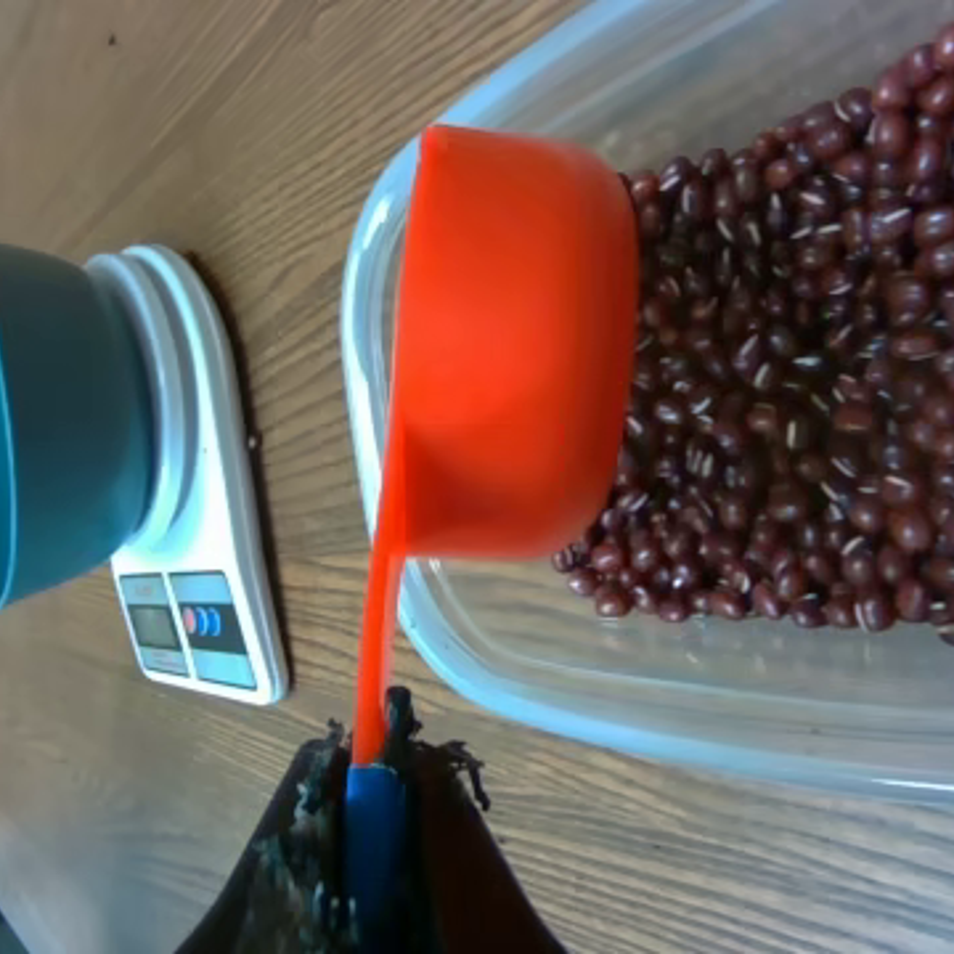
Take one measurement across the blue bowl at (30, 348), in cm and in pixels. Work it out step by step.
Real size: about 13.7 cm
Opposite edges: (17, 251), (64, 582)
Apparent size = sqrt((64 - 17)^2 + (582 - 251)^2) = 334 px
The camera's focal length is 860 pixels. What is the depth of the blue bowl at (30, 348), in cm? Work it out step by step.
Distance from the camera = focal length * real size / apparent size = 860 * 13.7 / 334 = 35.3 cm
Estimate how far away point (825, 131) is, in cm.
14.6
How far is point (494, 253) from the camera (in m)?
0.11
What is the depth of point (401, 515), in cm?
10.4
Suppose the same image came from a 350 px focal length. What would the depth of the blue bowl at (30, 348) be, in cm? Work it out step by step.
Distance from the camera = focal length * real size / apparent size = 350 * 13.7 / 334 = 14.4 cm
